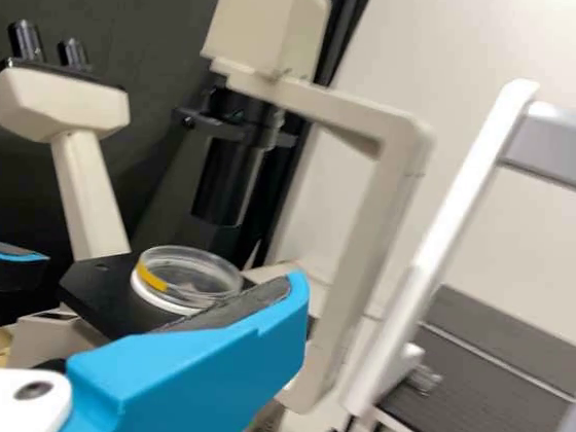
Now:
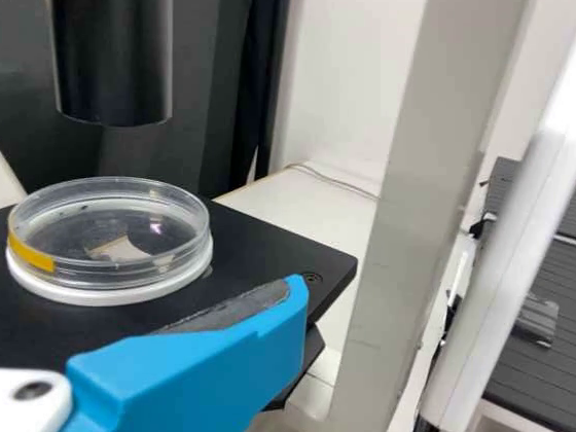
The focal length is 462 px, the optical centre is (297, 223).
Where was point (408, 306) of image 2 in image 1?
[336, 327]
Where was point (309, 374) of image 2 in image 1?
hidden
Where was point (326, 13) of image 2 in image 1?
[332, 152]
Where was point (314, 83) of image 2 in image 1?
[314, 201]
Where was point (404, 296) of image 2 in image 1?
[335, 323]
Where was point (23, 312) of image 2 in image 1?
[145, 307]
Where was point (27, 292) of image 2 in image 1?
[145, 299]
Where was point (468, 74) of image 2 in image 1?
[367, 235]
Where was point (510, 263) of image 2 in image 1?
[391, 323]
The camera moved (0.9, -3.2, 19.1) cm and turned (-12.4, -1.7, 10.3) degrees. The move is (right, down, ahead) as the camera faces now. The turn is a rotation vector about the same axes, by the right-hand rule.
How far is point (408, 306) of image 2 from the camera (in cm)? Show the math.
In image 1: (336, 327)
Lens distortion: small
With the camera's turn undone = (336, 327) rotated by (12.4, 1.7, -10.3) degrees = (358, 216)
Shift in y = 216 - 306 = -90 px
Pixels from centre = 216 - 223 = -7 px
Depth = (focal length * move down - pixels from centre * move ahead) / shift = (462 * (-3.2) - (-7) * 19.1) / (-90) = (-1478.4 - (-133.7)) / (-90) = -1344.7 / (-90) = 14.9 cm
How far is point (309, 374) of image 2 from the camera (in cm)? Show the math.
In image 1: hidden, so can't triangulate
Depth by eye ~ 20.7 cm
